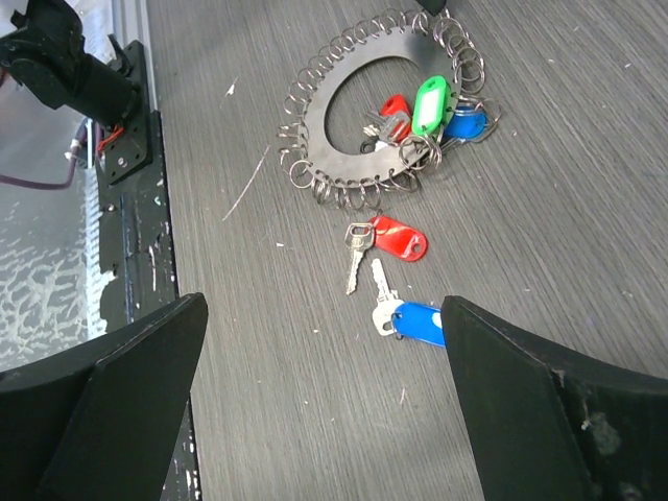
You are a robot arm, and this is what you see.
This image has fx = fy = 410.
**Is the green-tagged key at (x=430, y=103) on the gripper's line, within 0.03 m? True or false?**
false

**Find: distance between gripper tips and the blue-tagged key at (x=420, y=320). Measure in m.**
Distance from the fingertips to the blue-tagged key at (x=420, y=320): 0.126 m.

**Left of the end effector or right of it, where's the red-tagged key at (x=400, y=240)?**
Relative to my fingers, the red-tagged key at (x=400, y=240) is on my right.

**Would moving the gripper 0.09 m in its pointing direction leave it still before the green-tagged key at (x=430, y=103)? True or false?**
true

